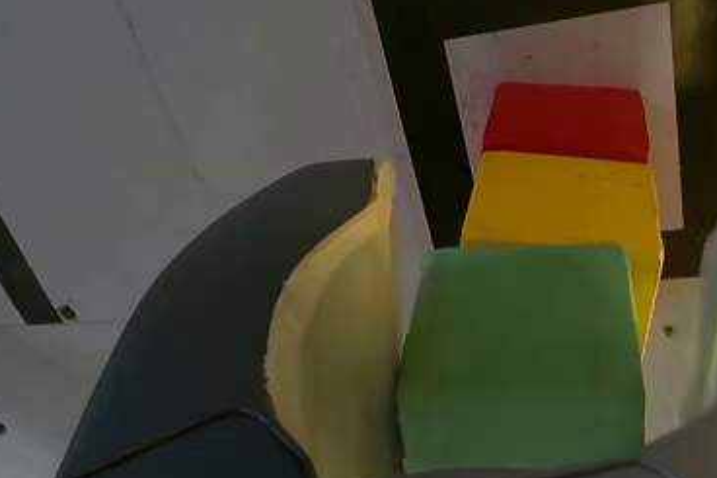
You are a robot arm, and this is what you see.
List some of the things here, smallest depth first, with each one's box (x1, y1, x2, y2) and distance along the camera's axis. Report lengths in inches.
yellow block: [462, 152, 662, 343]; 6.7 in
red block: [481, 82, 649, 164]; 7.7 in

